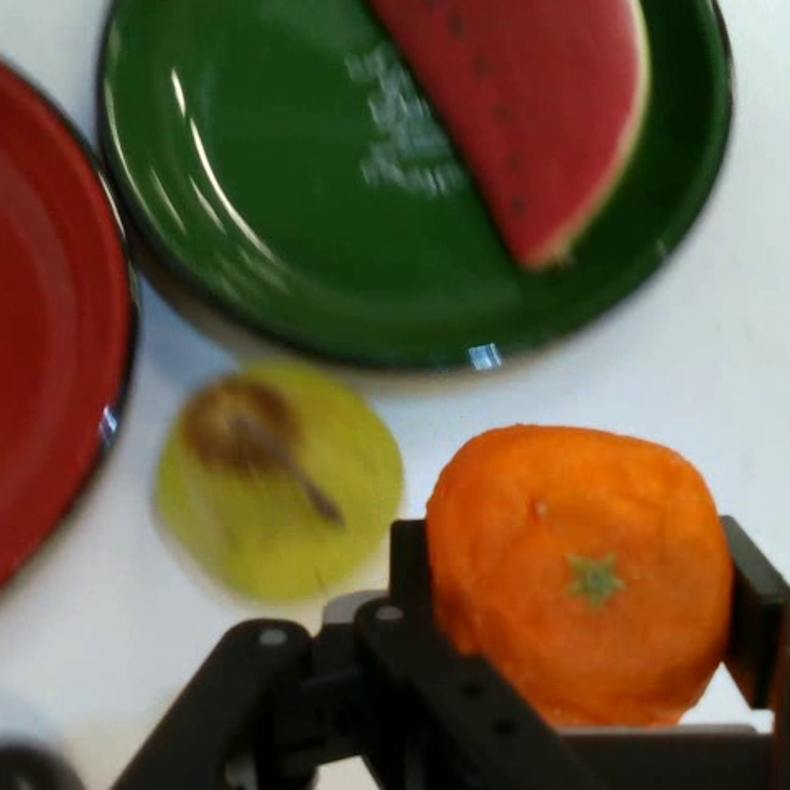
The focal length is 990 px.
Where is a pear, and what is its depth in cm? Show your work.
Position in the image: (278, 469)
Edges: (193, 393), (362, 562)
Size in pixels = √((362 − 193)² + (562 − 393)²) = 239 px
Physical size ≈ 7.0 cm
Distance = focal length × physical size / size in pixels = 990 × 7.0 / 239 = 29.0 cm
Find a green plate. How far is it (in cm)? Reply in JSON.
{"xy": [290, 176], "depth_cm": 37.0}
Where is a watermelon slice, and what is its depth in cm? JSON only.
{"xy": [535, 83], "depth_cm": 34.9}
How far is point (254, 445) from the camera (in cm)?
26.0
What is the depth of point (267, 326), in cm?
32.9
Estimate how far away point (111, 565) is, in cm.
33.8
